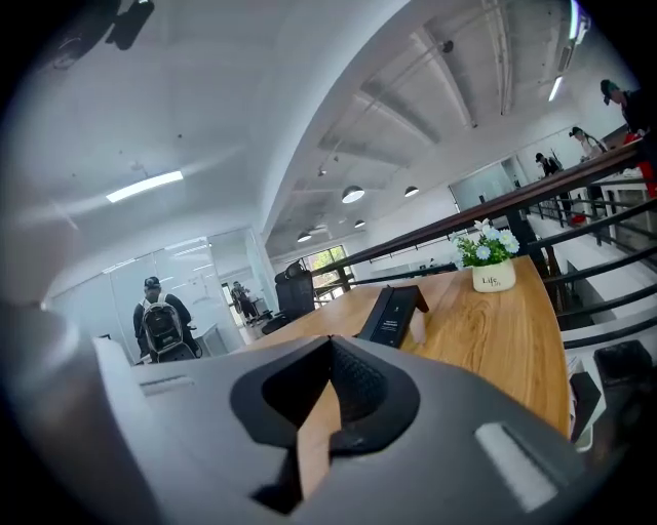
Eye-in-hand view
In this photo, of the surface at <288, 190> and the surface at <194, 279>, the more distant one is the surface at <194, 279>.
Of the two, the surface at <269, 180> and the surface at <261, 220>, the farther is the surface at <261, 220>.
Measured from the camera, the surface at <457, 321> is 30 cm away.
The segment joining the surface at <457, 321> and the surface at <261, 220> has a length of 340 cm.
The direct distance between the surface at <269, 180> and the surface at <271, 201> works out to 32 cm.
